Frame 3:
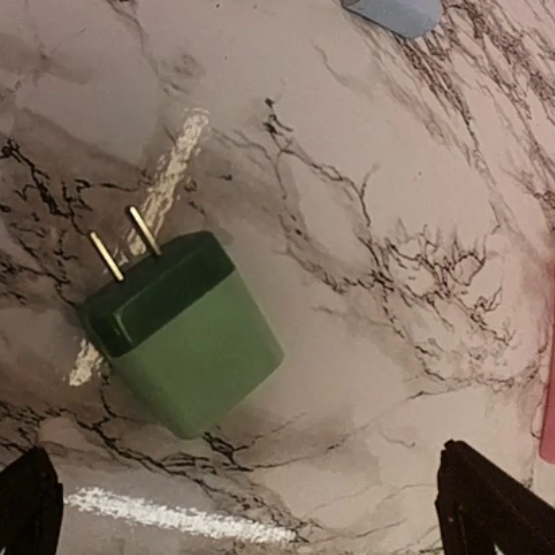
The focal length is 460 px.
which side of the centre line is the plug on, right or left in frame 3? left
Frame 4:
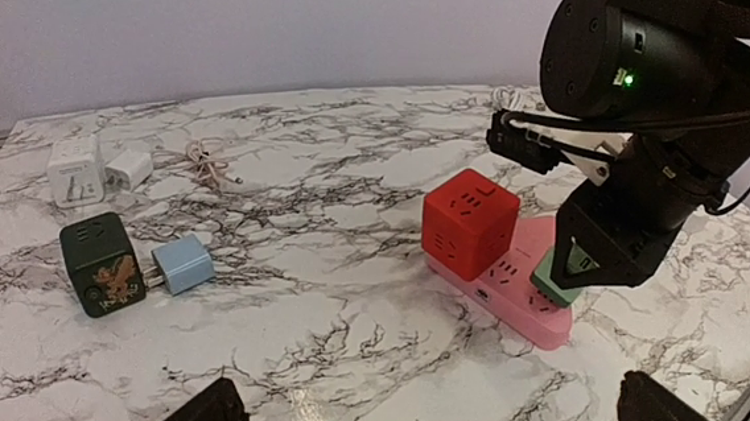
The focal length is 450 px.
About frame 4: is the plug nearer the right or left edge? left
